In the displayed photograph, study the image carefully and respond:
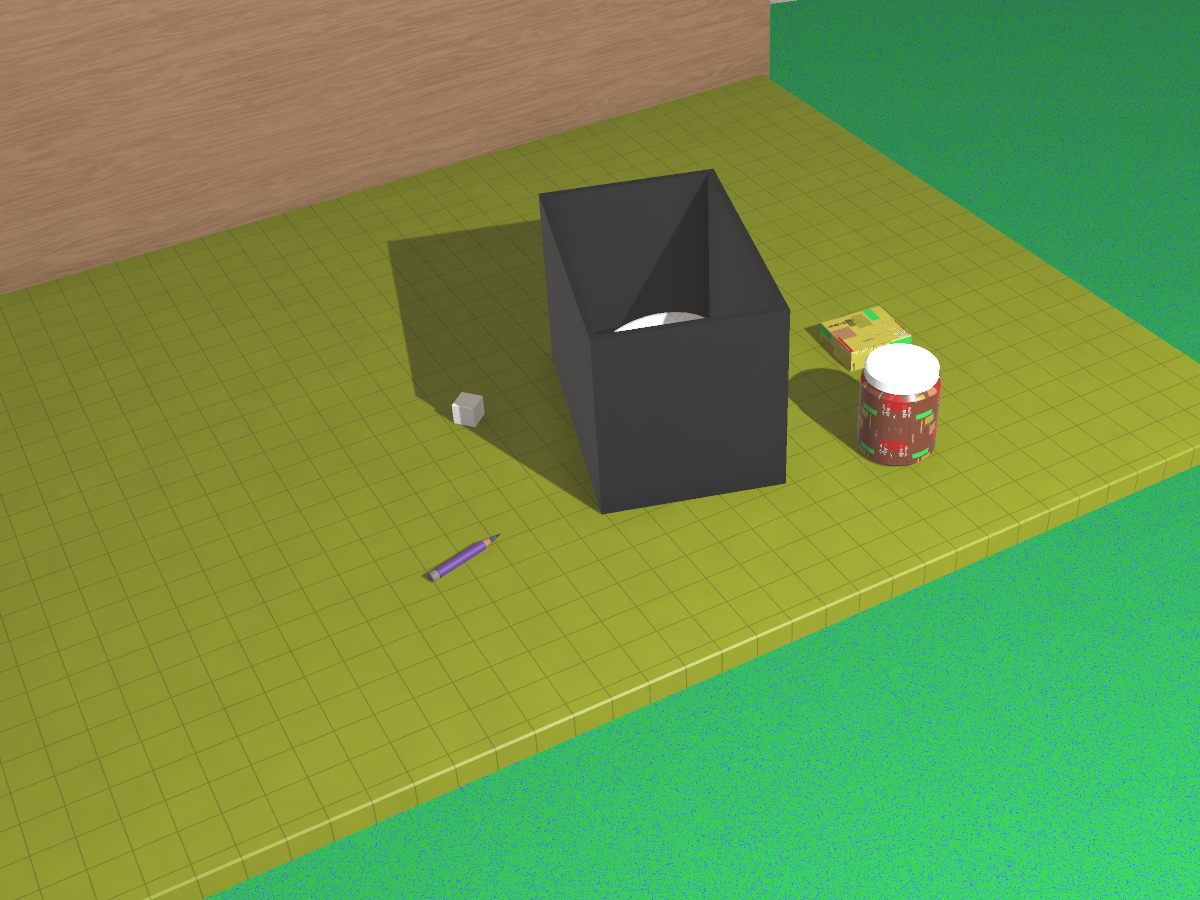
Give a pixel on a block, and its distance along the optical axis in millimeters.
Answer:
(468, 409), 1790 millimeters

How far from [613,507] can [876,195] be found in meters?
0.737

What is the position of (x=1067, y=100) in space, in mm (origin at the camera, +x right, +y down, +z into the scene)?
(1186, -887, 4052)

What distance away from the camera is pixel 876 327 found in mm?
1871

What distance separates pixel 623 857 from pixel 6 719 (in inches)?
40.87

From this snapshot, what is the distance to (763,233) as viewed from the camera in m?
2.105

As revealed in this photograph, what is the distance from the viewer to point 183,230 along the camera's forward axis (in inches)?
84.91

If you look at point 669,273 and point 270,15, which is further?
point 270,15

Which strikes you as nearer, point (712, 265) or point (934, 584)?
point (712, 265)

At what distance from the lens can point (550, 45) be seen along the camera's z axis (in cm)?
227.5

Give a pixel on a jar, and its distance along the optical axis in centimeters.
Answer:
(898,404), 165.3 centimeters

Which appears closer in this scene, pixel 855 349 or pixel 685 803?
pixel 855 349

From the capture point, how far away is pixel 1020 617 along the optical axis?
102.88 inches

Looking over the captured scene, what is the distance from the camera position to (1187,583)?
8.712ft

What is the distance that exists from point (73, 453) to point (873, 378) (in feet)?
2.934

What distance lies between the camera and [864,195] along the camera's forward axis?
217.1 cm

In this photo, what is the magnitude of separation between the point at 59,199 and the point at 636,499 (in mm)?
906

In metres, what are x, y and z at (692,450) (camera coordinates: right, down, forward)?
(0.095, 0.001, 1.645)

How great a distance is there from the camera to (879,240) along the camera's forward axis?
2.077 m
